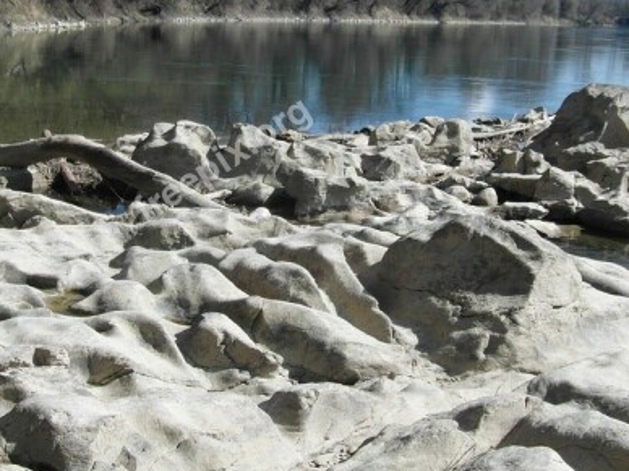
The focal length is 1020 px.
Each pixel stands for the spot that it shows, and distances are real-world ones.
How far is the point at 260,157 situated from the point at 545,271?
598 cm

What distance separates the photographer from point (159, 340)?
5.28 m

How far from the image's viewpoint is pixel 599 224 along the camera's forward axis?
1102cm

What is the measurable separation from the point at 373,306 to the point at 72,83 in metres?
17.9

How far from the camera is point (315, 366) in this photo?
5321 mm

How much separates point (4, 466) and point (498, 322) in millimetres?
3051

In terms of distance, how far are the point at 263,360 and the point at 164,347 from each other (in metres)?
0.52

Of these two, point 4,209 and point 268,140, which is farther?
point 268,140

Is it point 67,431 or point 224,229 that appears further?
point 224,229

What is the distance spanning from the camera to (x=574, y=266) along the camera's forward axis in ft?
20.7

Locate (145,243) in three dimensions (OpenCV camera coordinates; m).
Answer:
(-1.25, 0.06, 7.49)

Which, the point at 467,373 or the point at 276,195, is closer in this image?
the point at 467,373

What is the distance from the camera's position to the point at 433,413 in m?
4.82

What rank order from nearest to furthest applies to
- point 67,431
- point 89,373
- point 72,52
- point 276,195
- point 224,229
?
point 67,431 < point 89,373 < point 224,229 < point 276,195 < point 72,52

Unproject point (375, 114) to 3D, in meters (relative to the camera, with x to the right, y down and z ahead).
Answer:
(1.24, -2.49, 20.94)

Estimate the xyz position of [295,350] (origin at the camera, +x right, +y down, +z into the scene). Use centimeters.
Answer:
(-10, 61, 539)

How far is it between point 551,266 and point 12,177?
22.8ft

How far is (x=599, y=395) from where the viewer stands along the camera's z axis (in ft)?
15.5

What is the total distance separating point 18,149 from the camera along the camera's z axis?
11.2 metres

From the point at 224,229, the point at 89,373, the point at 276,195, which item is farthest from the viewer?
the point at 276,195

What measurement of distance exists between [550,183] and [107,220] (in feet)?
18.5

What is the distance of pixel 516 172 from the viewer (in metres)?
12.9

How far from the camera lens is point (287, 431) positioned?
450 cm
